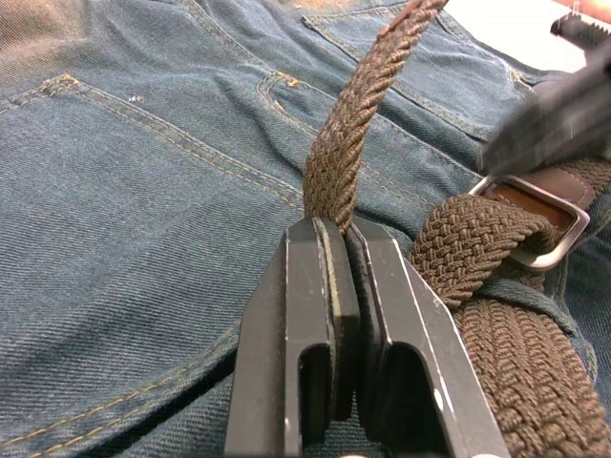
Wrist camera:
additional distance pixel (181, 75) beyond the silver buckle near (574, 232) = 3 inches
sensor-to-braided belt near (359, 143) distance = 3 inches
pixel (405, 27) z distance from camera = 3 inches
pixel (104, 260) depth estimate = 5 inches
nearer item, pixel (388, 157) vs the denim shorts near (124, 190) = the denim shorts near (124, 190)
